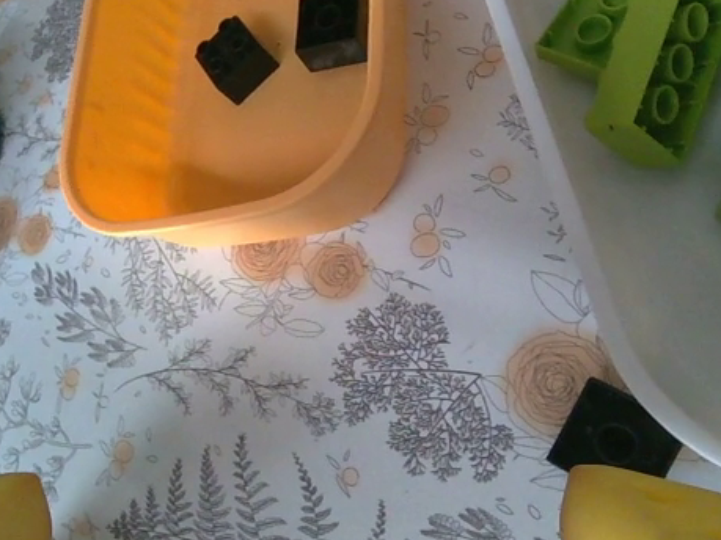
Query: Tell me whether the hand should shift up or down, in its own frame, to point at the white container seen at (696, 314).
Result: Move the gripper down.
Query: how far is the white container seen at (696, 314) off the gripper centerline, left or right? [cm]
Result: Just about 13.6 centimetres right.
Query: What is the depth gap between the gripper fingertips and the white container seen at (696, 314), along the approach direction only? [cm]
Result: Around 11.2 centimetres to go.
